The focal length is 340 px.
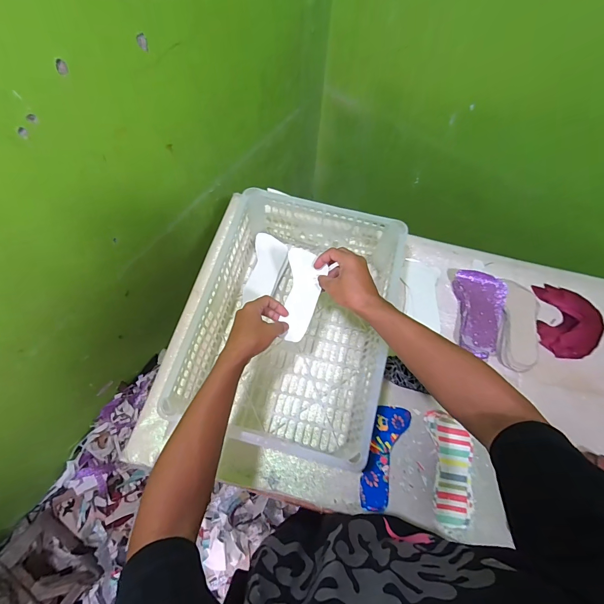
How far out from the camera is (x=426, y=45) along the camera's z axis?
92.0 cm

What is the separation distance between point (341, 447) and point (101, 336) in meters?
0.733

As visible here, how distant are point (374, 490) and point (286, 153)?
3.419ft

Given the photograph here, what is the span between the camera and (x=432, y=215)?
129.3cm

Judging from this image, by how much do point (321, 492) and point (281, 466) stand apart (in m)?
0.081

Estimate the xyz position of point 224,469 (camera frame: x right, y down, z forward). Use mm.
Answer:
(-139, 302, 584)

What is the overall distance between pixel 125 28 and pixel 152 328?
2.503 ft

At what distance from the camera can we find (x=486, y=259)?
0.768 metres

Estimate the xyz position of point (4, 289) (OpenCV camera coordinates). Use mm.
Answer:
(-574, -23, 635)

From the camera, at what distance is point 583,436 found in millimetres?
612

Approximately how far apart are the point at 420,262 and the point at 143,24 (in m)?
0.671

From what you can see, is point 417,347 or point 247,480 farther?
point 247,480

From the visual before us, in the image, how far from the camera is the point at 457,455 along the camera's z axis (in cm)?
57.4

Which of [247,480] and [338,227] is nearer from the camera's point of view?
[247,480]

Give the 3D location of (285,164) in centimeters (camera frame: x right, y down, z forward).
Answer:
(-6.0, -48.0, 120.4)

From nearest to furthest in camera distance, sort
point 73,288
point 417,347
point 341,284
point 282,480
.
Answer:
point 417,347, point 341,284, point 282,480, point 73,288

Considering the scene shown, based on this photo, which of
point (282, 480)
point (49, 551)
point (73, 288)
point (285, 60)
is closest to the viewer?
point (282, 480)

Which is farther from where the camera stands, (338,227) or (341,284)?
(338,227)

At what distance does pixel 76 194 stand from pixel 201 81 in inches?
14.07

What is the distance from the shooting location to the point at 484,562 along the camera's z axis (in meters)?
0.279

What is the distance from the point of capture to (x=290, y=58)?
36.21 inches

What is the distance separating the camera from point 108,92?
23.10 inches

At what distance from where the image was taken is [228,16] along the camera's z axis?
70.7 centimetres
